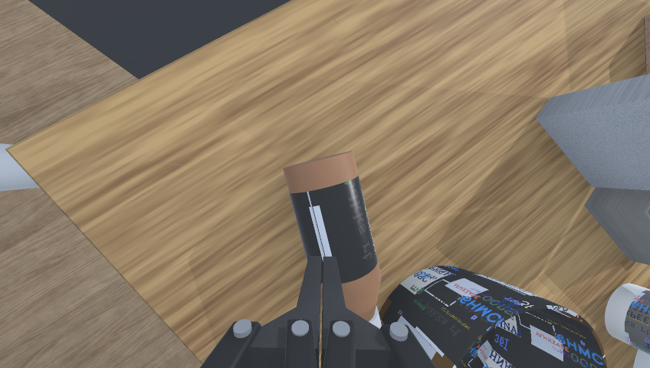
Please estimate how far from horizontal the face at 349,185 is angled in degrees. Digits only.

25

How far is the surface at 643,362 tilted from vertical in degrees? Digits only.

2

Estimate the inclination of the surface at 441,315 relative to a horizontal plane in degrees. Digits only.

86

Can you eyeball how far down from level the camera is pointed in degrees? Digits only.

75

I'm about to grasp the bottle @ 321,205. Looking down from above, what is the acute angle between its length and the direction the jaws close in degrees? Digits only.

75

